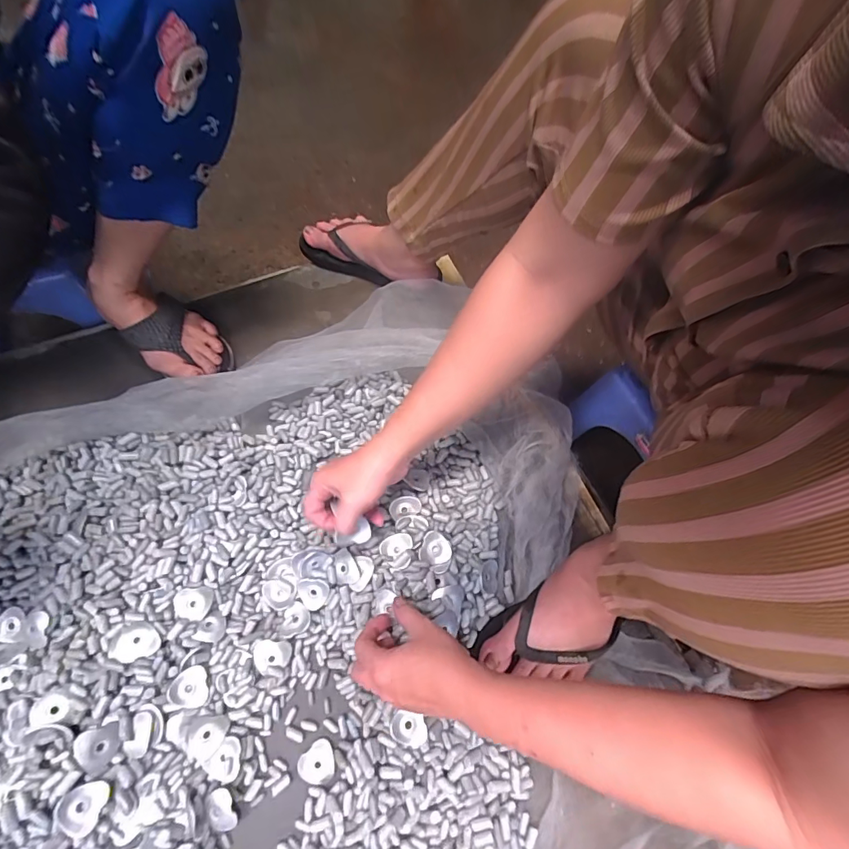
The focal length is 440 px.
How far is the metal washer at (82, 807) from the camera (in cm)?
37.2
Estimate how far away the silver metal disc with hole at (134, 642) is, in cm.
42.6
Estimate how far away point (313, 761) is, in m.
0.427
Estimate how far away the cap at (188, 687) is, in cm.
43.2
